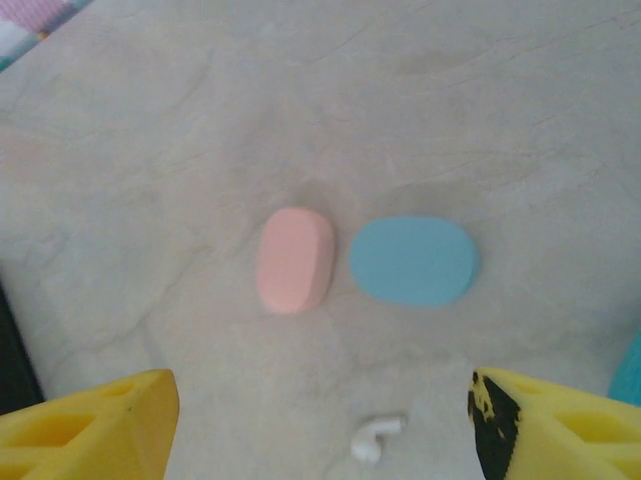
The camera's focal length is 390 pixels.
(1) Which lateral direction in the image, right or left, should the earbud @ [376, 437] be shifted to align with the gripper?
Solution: Left.
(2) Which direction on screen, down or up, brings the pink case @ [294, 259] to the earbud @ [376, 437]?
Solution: Down.
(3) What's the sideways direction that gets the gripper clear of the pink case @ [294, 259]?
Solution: Right.
